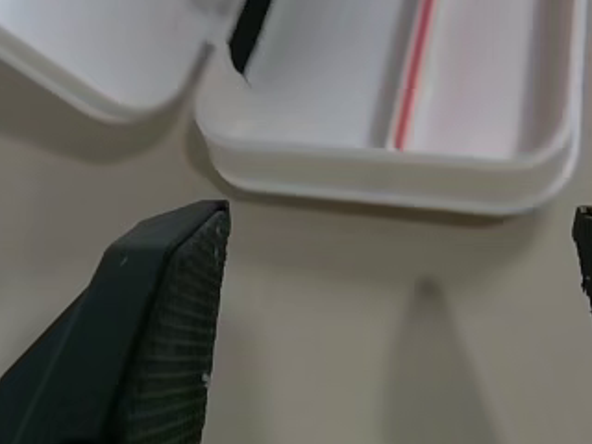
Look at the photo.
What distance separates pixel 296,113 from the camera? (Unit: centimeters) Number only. 18.2
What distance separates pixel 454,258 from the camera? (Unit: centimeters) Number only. 15.3
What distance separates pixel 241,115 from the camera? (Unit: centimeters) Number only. 18.5
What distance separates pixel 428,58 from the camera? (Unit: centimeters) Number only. 18.6
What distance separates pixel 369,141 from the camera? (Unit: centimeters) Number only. 17.2
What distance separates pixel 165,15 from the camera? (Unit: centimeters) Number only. 17.2
